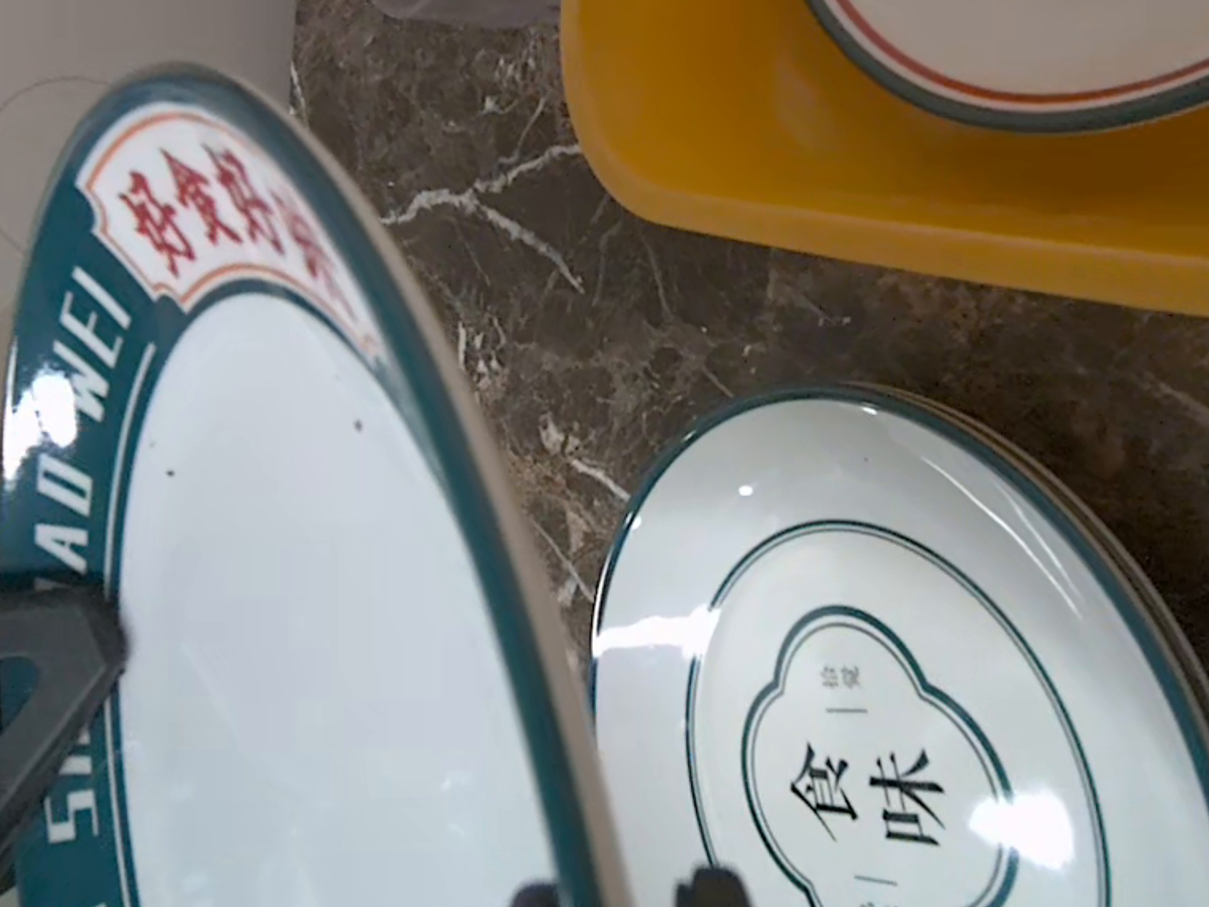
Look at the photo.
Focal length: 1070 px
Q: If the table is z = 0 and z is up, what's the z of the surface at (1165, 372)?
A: 0.0 centimeters
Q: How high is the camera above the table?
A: 23.7 centimeters
